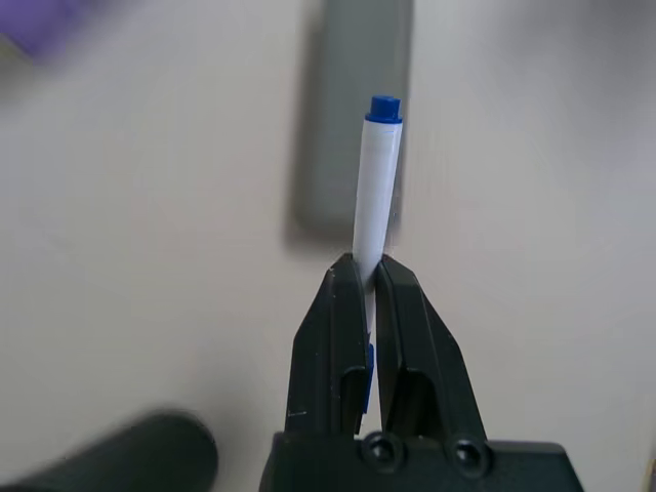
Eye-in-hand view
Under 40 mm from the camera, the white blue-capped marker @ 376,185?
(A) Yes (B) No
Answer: (B)
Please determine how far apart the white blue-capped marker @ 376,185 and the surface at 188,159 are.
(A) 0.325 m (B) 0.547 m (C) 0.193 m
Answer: (C)
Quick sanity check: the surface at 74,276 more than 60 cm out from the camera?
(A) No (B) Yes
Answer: (A)
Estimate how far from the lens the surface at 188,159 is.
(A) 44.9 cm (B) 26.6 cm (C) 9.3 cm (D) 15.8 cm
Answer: (B)
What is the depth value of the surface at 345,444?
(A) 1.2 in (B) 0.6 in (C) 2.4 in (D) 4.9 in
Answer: (C)
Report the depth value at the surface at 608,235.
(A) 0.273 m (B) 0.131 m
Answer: (A)
